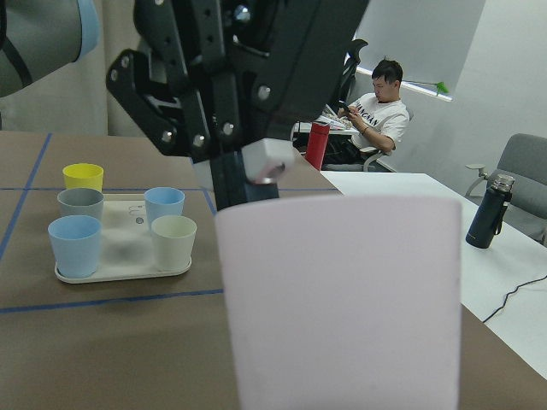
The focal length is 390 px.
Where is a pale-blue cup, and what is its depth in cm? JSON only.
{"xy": [162, 200], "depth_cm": 80.9}
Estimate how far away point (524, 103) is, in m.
2.55
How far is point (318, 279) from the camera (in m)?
0.12
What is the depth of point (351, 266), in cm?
11.4
